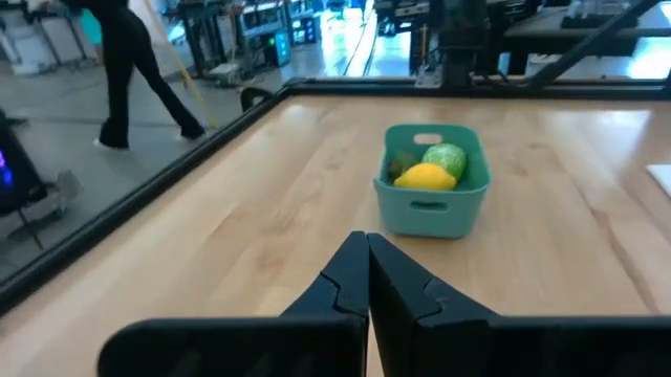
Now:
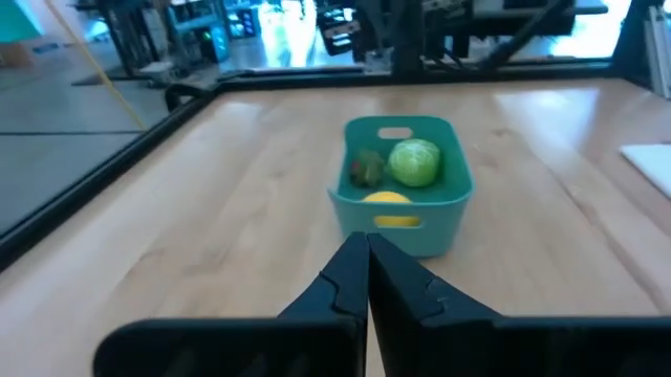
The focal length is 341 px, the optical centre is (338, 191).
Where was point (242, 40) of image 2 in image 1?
[303, 46]
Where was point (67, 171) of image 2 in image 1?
[143, 158]
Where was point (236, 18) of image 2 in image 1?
[299, 25]
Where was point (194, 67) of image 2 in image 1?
[257, 70]
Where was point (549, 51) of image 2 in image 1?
[605, 71]
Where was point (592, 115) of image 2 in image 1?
[631, 135]
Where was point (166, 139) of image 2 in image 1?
[241, 133]
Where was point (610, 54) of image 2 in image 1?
[665, 77]
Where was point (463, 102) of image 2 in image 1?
[506, 116]
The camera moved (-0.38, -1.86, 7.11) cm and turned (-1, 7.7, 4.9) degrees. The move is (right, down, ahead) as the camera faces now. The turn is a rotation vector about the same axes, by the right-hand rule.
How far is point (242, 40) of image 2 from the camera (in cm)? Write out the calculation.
Match in image 1: (303, 46)
Lens distortion: small
Corrected for the turn = (303, 46) rotated by (1, -7.7, -4.9) degrees = (242, 41)
Disparity in y = 41 - 40 = 1 px, too small to triangulate
Depth: about 492.2 cm
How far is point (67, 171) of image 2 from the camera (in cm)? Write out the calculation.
Match in image 1: (143, 158)
Lens distortion: small
Corrected for the turn = (143, 158) rotated by (1, -7.7, -4.9) degrees = (74, 169)
Disparity in x = 74 - 67 = 7 px, too small to triangulate
Depth: about 224.8 cm
